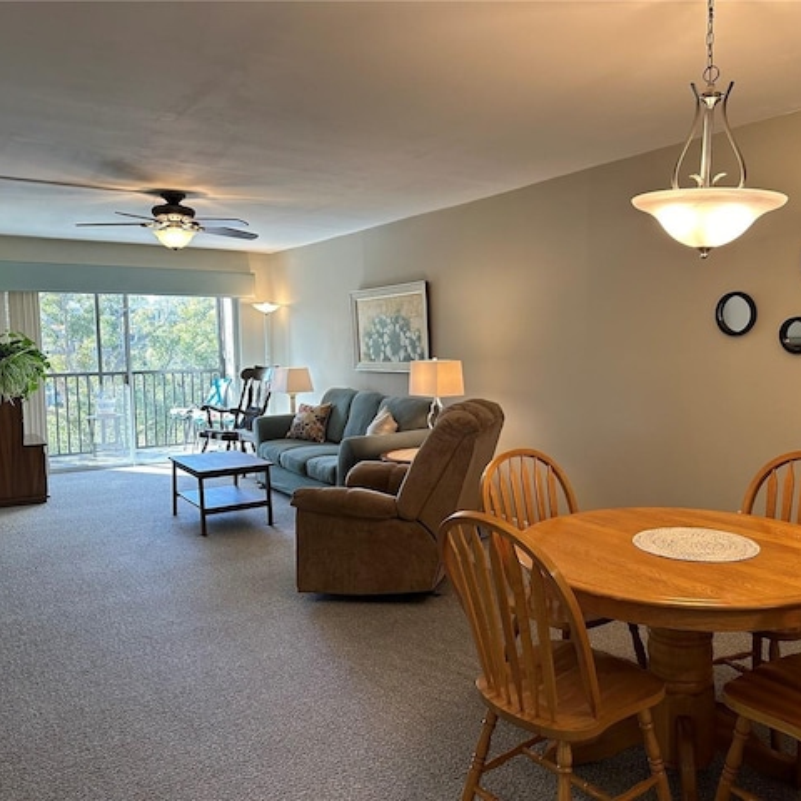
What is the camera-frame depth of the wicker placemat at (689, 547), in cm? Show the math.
Opposite edges: (632, 540), (760, 549)
True span across the line of sight ≈ 39.7 cm
Span in the image = √((760 - 632)² + (549 - 540)²) = 128 px
Focal length ≈ 730 px
Depth = focal length × true span / span in the image = 730 × 39.7 / 128 = 226.4 cm
